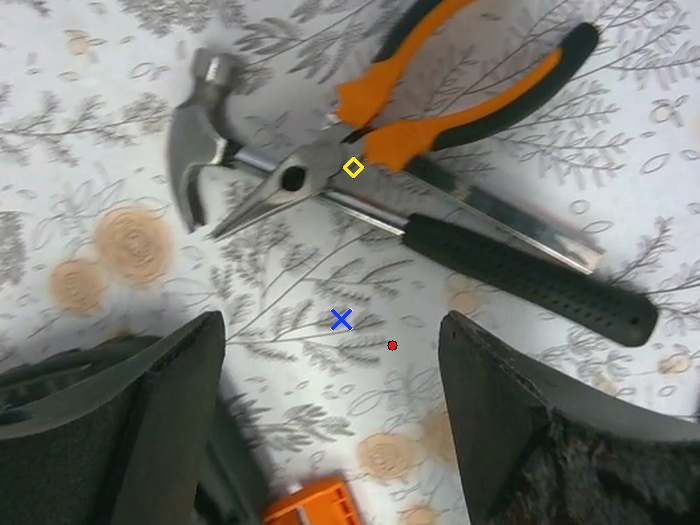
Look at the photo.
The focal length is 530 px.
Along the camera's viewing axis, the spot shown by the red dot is 24 cm out.
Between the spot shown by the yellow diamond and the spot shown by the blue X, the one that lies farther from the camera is the spot shown by the blue X.
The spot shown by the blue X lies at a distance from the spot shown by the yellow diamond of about 7 cm.
